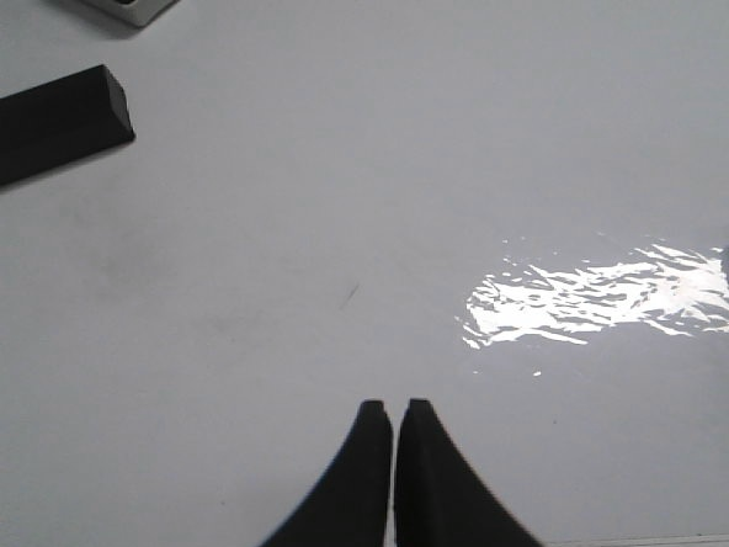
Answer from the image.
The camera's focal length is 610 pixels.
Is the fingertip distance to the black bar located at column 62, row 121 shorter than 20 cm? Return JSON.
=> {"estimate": false}
